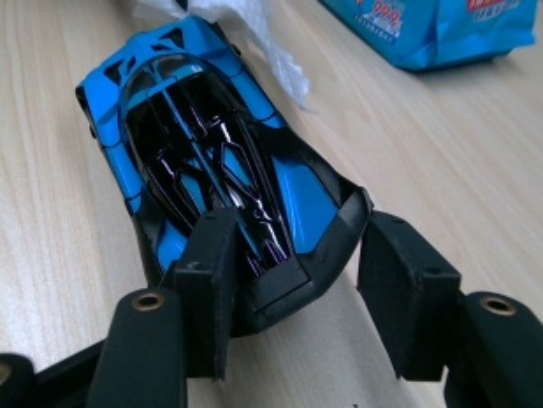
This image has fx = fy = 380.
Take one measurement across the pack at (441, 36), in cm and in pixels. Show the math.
Physical span ~ 13.0 cm
Opposite edges: (359, 36), (535, 36)
Apparent span = 535 - 359 = 176 px
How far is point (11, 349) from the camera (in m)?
0.11
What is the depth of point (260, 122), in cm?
11.5
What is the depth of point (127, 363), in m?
0.05
